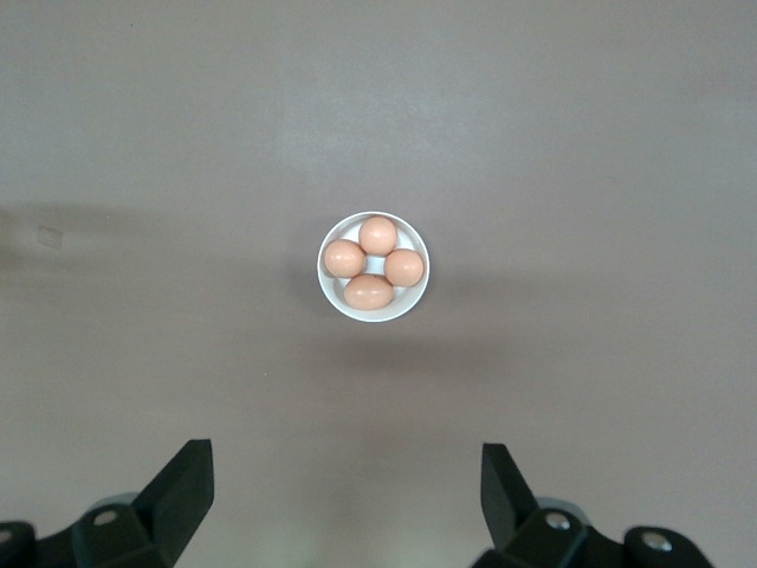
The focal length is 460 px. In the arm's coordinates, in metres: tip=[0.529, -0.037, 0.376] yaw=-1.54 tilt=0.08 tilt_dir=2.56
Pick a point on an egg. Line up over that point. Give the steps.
Egg: pixel (369, 292)
Spot straight below the gripper: (382, 285)
Gap right in the image: about -0.013 m
Gap up in the image: about -0.007 m
Image right, in the arm's axes = (cos(yaw), sin(yaw)) = (cos(-1.54), sin(-1.54)) = (0.031, -1.000)
Image up, in the arm's axes = (-sin(yaw), cos(yaw)) = (1.000, 0.031)
Move = gap right * image right + gap up * image up = -0.013 * (0.031, -1.000) + (-0.007) * (1.000, 0.031) = (-0.007, 0.013) m
New position = tip + move = (0.529, -0.037) + (-0.007, 0.013) = (0.522, -0.024) m
Length of the move = sqrt((-0.007)^2 + 0.013^2) = 0.015 m
Lined up before the move (within 0.02 m)? 0.015 < 0.02, so yes
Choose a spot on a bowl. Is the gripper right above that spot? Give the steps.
Bowl: pixel (348, 227)
Spot straight below the gripper: (382, 285)
Gap right in the image: about -0.037 m
Gap up in the image: about 0.061 m
Image right, in the arm's axes = (cos(yaw), sin(yaw)) = (cos(-1.54), sin(-1.54)) = (0.031, -1.000)
Image up, in the arm's axes = (-sin(yaw), cos(yaw)) = (1.000, 0.031)
Move = gap right * image right + gap up * image up = -0.037 * (0.031, -1.000) + 0.061 * (1.000, 0.031) = (0.060, 0.039) m
New position = tip + move = (0.529, -0.037) + (0.060, 0.039) = (0.589, 0.002) m
Length of the move = sqrt(0.060^2 + 0.039^2) = 0.072 m
Lined up (within 0.02 m)? 0.072 >= 0.02, so no
